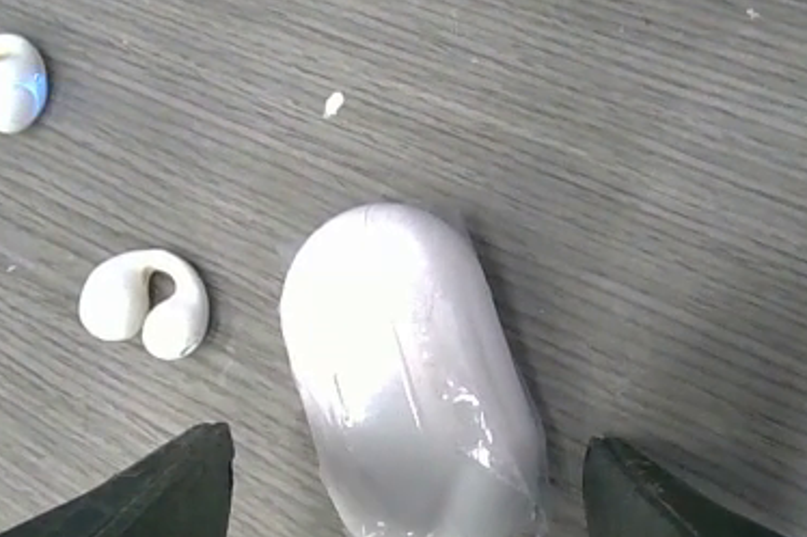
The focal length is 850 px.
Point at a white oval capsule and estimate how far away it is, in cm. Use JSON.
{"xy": [413, 380], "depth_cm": 14.3}
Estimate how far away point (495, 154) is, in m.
0.163
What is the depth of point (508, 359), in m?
0.145
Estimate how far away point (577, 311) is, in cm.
15.7
